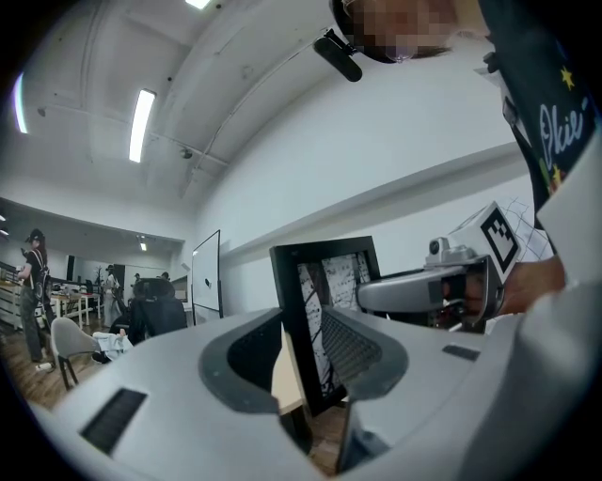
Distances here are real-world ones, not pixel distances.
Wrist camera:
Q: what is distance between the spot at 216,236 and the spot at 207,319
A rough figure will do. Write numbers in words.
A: One hundred eighty centimetres.
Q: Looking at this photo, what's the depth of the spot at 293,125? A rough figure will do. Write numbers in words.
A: One hundred twenty centimetres.
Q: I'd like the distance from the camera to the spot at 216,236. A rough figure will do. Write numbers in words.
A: One hundred forty-nine centimetres.
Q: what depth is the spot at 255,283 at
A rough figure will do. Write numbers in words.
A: One hundred thirty-nine centimetres.
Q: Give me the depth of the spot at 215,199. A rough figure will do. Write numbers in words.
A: Two hundred nine centimetres.
